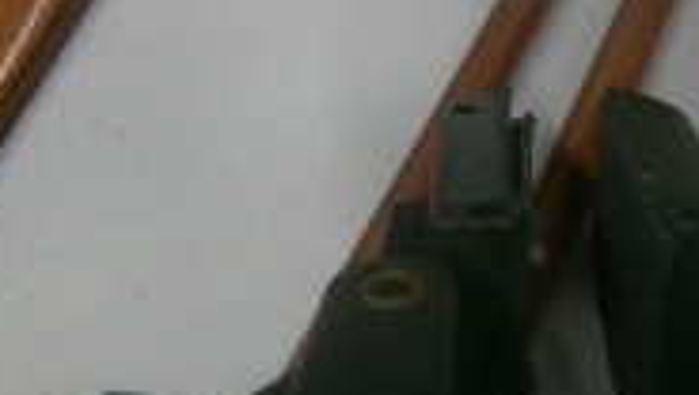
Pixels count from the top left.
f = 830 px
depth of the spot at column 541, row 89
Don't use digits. one hundred fifteen millimetres
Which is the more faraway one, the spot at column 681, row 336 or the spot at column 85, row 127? the spot at column 85, row 127
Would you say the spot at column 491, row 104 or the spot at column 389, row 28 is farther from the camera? the spot at column 389, row 28
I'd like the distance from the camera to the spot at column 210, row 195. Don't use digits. one hundred twenty-four millimetres
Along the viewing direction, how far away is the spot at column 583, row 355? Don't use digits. one hundred eight millimetres
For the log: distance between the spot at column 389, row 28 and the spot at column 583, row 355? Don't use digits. fifty-four millimetres
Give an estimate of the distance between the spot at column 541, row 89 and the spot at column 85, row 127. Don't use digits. sixty-nine millimetres
